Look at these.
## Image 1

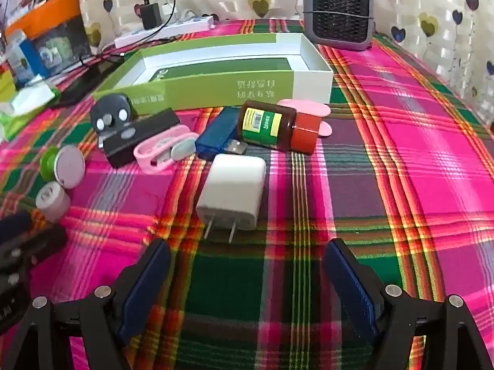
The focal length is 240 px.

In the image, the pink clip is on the left.
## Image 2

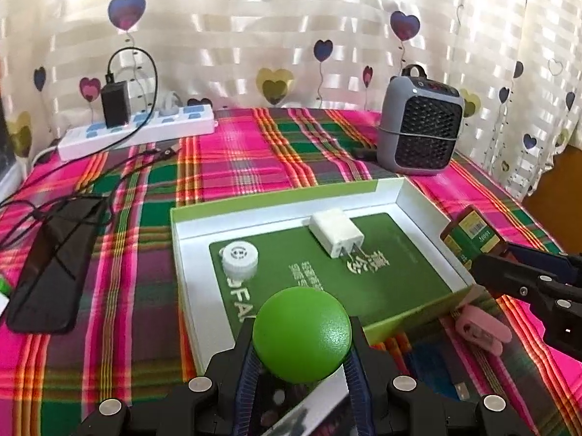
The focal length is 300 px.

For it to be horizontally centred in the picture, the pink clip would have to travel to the left.
